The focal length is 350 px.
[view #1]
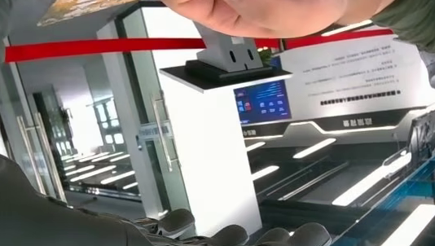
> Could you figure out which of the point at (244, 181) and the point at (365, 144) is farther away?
the point at (365, 144)
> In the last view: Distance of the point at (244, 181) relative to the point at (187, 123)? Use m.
approx. 1.08 meters
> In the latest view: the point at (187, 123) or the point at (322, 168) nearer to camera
the point at (187, 123)
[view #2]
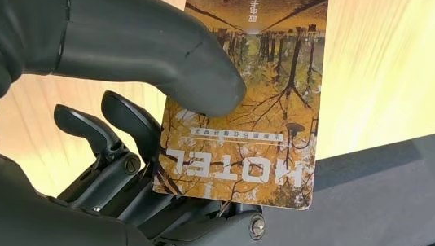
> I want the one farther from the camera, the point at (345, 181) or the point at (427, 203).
the point at (427, 203)
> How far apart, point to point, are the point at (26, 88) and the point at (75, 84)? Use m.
approx. 0.03 meters
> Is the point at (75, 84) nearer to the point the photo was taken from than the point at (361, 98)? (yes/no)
yes
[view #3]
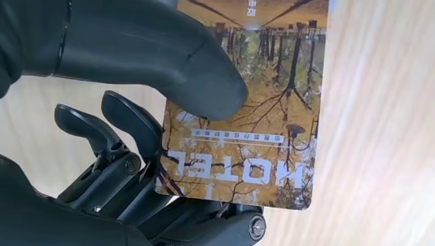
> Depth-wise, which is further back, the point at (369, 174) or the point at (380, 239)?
the point at (380, 239)
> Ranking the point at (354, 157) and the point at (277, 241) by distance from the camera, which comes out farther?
the point at (277, 241)
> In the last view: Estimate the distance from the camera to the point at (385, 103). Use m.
approx. 0.21 meters
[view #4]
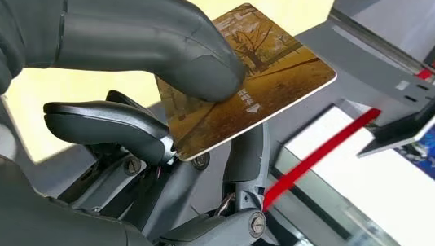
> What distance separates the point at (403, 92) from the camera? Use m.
approx. 1.37 meters
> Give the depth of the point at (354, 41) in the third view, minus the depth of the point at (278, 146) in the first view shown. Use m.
-8.51 meters
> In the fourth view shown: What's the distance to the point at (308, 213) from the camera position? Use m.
approx. 3.90 meters
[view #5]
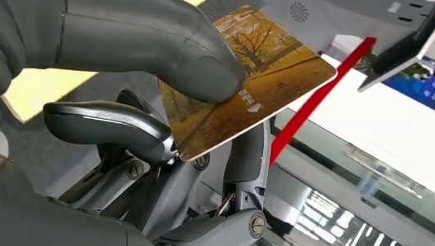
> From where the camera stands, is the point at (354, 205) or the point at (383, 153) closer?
the point at (383, 153)
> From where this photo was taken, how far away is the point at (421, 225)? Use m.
approx. 3.43 meters
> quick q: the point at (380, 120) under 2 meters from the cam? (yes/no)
no
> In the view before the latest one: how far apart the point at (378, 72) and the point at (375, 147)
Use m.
approx. 0.32 meters
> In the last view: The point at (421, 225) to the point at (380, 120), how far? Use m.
approx. 1.19 meters
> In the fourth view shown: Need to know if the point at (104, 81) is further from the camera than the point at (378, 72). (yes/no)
no
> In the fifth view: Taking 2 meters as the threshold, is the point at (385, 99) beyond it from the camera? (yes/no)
yes
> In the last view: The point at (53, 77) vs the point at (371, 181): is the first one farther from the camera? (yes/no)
no
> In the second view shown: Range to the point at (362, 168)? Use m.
approx. 1.97 meters
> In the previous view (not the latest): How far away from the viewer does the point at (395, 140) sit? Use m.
approx. 1.26 meters
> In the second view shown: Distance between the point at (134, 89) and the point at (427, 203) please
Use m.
approx. 2.87 meters
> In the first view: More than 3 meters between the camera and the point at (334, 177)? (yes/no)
yes
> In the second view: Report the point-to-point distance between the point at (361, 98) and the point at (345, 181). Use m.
approx. 1.80 meters
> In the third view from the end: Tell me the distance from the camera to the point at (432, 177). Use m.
approx. 0.26 meters
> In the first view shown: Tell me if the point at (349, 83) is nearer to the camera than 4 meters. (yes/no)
no
